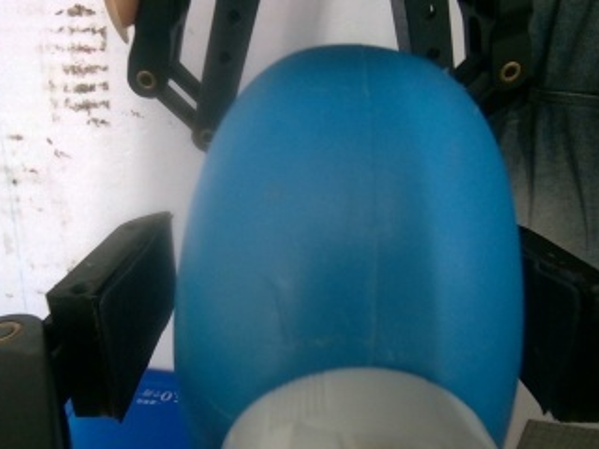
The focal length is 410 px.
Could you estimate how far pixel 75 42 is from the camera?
24.8 centimetres

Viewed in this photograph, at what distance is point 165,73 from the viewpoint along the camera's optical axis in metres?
0.104

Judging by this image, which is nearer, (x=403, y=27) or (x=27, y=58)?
(x=403, y=27)

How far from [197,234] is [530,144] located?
43.3 centimetres

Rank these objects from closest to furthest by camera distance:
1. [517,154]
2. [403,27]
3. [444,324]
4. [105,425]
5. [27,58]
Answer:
[444,324] → [403,27] → [27,58] → [105,425] → [517,154]

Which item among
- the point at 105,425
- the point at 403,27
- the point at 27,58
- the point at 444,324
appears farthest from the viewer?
the point at 105,425

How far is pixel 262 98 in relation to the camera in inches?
2.92

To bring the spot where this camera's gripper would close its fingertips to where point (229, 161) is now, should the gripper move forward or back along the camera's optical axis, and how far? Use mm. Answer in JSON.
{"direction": "back", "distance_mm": 42}

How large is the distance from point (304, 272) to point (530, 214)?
41.0 cm

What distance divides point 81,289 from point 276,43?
0.220 meters

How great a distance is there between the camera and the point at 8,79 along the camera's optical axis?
254 mm

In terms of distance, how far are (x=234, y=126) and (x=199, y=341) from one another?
0.039m

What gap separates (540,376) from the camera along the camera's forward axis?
7.8 cm

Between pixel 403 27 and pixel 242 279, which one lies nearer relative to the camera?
pixel 242 279

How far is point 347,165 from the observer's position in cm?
6.5

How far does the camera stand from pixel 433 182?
0.065m

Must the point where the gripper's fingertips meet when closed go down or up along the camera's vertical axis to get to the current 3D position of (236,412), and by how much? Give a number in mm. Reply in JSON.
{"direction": "down", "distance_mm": 21}

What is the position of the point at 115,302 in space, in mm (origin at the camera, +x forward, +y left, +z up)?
(72, 33, -14)

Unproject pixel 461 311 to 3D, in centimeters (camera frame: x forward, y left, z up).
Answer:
(6.3, -2.4, -1.3)

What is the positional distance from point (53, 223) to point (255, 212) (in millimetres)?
280

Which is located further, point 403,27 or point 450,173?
point 403,27

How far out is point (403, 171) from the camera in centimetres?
6.5

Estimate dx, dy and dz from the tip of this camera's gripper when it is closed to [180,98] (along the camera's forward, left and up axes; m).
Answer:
(0.003, 0.039, 0.044)

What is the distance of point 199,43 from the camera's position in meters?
0.249

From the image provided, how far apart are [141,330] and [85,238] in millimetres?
243

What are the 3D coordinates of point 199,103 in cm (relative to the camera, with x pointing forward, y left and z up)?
(11.4, 2.8, 3.4)

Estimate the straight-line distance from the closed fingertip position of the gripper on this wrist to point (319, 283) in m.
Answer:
0.052
